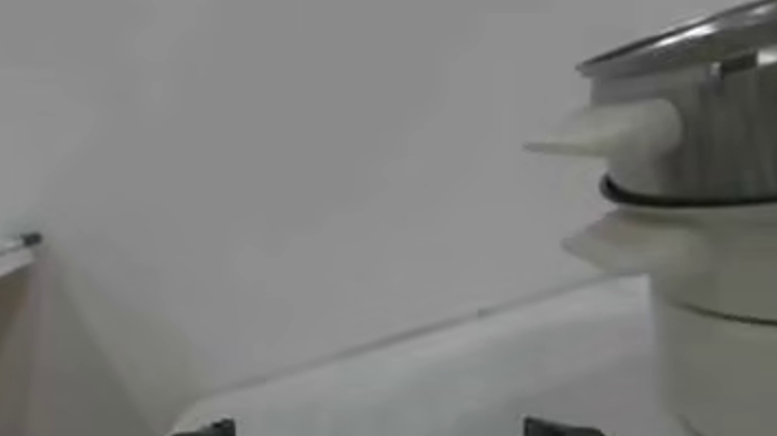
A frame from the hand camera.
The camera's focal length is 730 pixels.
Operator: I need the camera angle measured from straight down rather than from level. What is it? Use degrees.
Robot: 81
